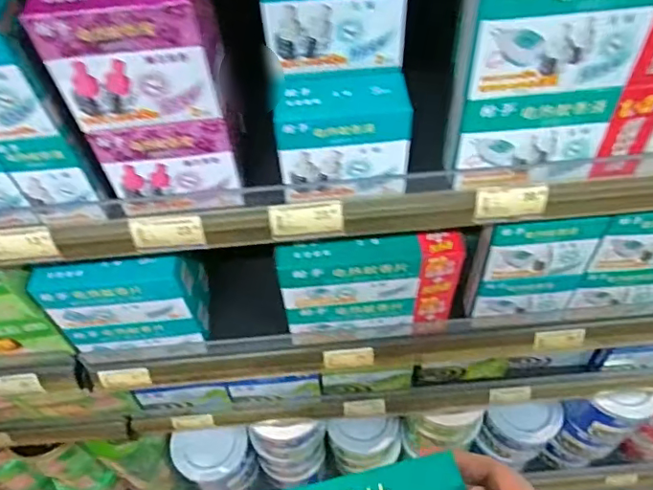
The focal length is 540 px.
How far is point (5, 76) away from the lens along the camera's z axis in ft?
1.28

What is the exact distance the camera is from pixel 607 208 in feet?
1.73

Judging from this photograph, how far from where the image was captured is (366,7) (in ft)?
1.38

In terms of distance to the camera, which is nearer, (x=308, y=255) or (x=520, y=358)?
(x=308, y=255)

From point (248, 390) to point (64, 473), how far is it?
1.524ft

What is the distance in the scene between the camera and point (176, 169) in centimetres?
47.5

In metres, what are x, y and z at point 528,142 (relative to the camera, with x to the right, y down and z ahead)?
(0.179, -0.091, 0.479)

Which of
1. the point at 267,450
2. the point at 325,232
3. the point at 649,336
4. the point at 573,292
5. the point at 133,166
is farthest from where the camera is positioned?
the point at 267,450

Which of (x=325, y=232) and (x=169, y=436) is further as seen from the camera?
(x=169, y=436)

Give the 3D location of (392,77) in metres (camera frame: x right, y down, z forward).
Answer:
(0.055, -0.141, 0.454)

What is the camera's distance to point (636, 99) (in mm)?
447

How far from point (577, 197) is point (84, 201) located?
18.27 inches

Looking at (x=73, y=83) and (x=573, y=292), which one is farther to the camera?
(x=573, y=292)

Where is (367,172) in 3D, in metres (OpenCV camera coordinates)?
(0.037, -0.065, 0.484)

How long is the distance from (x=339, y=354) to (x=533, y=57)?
46.5cm

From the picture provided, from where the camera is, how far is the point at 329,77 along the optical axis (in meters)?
0.46

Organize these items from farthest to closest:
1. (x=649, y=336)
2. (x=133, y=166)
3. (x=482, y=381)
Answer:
(x=482, y=381)
(x=649, y=336)
(x=133, y=166)

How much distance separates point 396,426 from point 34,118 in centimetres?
87.4

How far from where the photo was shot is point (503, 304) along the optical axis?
2.321ft

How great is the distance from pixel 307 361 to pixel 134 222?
364 millimetres

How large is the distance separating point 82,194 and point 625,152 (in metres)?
0.49

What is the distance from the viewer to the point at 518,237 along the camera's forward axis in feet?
1.96

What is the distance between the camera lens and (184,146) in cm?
45.4
